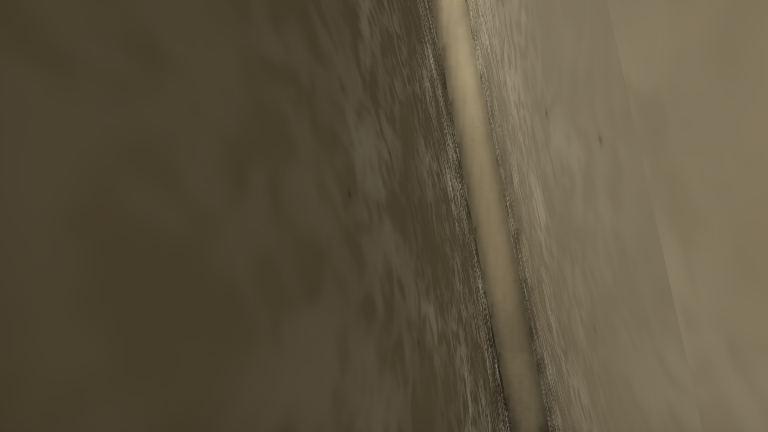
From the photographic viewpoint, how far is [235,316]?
0.304ft

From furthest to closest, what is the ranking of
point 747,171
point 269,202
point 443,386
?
point 443,386
point 269,202
point 747,171

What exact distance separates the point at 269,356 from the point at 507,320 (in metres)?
1.242

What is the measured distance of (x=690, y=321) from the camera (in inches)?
4.05

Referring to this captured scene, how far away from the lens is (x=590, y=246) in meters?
0.198

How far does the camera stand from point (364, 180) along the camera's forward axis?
0.212 metres

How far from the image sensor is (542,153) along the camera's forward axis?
293 mm

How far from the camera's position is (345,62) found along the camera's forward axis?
0.716 ft

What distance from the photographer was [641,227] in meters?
0.125

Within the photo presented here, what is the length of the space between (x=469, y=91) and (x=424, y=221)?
1029mm

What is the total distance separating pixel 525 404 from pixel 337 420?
1.303 m

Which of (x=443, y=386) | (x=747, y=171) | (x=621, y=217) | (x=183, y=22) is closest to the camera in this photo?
(x=747, y=171)

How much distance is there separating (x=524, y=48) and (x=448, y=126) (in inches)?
27.70

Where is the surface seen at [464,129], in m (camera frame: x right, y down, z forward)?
(0.295, -0.317, 1.257)

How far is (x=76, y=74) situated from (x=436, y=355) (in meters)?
0.308

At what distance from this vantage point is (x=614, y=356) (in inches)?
7.56

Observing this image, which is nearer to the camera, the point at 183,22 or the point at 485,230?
the point at 183,22

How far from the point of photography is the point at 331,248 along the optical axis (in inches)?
6.03

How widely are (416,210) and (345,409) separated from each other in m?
0.226

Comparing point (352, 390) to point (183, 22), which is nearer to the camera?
point (183, 22)

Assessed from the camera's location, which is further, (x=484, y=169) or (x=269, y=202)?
(x=484, y=169)

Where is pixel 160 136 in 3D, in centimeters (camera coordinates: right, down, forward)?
(-5.3, -1.9, 8.1)

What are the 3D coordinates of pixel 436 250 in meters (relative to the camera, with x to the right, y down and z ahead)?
(0.063, 0.041, 0.411)
